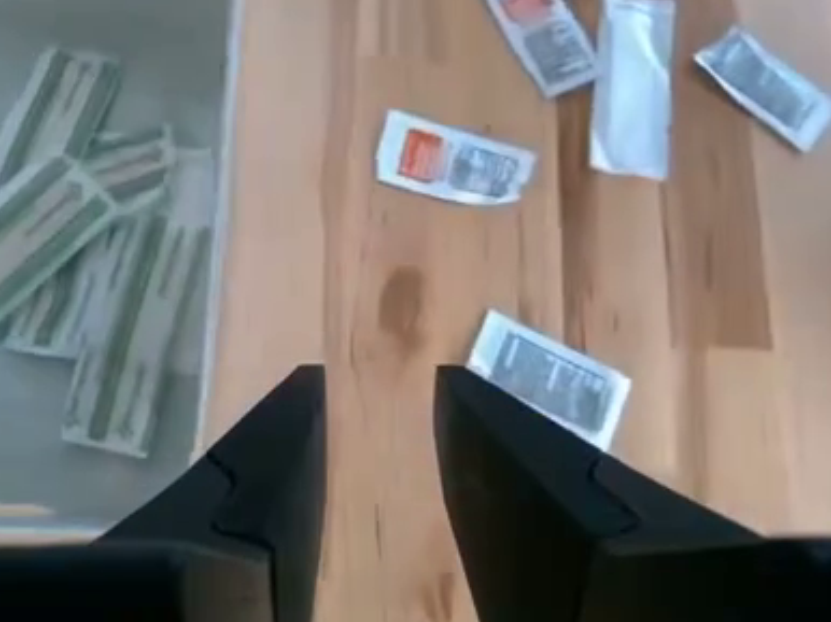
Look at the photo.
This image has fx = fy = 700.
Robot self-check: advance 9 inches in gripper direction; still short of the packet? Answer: no
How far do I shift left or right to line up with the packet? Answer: right by 3 inches
